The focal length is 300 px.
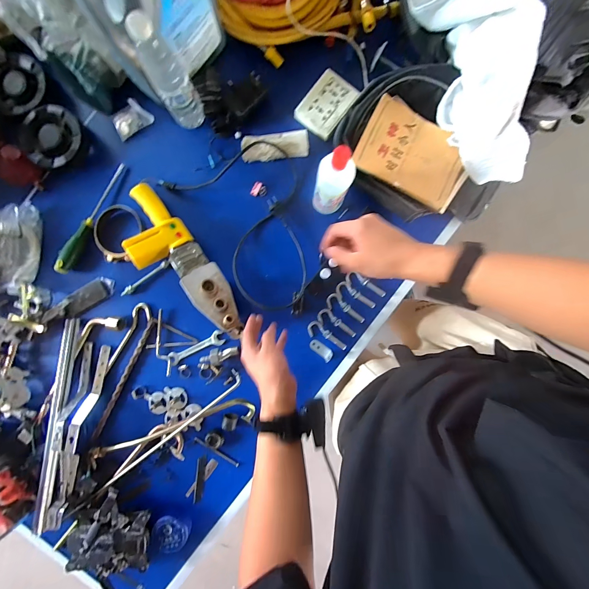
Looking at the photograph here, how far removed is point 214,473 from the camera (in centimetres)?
63.0

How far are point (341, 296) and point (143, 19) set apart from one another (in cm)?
54.2

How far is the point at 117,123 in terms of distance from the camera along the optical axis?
623 mm

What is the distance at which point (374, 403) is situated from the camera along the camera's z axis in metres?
0.418

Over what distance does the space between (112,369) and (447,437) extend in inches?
24.91

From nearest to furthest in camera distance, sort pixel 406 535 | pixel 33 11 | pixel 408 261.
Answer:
1. pixel 406 535
2. pixel 408 261
3. pixel 33 11

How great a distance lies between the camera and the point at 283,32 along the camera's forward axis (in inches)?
22.42

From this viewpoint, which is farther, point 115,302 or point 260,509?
point 115,302

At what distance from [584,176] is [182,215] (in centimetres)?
179.7

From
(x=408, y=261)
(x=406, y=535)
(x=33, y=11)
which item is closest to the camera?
(x=406, y=535)

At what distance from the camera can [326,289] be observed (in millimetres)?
615

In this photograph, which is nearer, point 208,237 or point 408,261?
point 408,261

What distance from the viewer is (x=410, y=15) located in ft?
1.827

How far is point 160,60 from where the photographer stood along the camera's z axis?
0.478 m

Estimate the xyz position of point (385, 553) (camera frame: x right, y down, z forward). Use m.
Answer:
(0.073, 0.208, 0.238)

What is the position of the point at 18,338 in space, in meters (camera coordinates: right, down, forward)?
(-0.572, 0.090, 0.612)

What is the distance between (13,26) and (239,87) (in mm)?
438

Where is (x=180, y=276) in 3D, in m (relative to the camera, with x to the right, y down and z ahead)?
(-0.223, -0.035, 0.578)

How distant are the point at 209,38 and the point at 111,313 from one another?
1.903 ft

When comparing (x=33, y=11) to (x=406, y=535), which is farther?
(x=33, y=11)

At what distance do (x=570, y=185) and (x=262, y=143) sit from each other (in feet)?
5.327

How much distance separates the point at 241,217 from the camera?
2.007 feet

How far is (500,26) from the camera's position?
0.482 meters
